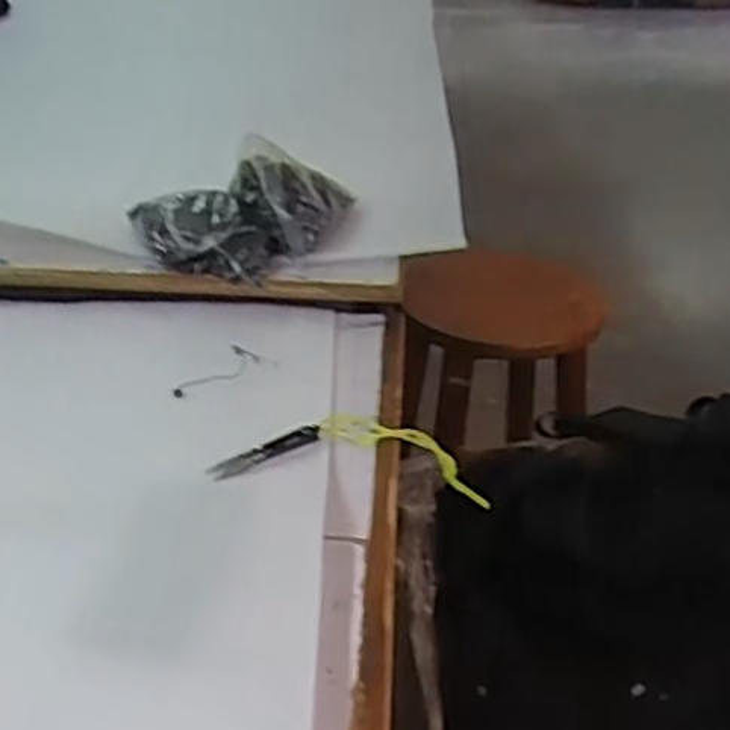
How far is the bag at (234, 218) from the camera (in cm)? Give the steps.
Opposite edges: (162, 267), (318, 170)
Actual size ~ 17.8 cm
Size in the image = sqrt((318 - 162)**2 + (267 - 170)**2) = 184 px
Focal length ~ 970 px
Depth = focal length * actual size / size in the image = 970 * 17.8 / 184 = 93.8 cm
